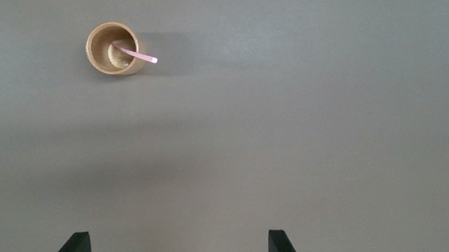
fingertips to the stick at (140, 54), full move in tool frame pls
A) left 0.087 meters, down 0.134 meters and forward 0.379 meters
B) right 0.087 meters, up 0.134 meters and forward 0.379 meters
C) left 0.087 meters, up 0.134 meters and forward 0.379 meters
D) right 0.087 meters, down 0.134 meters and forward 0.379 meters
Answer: C
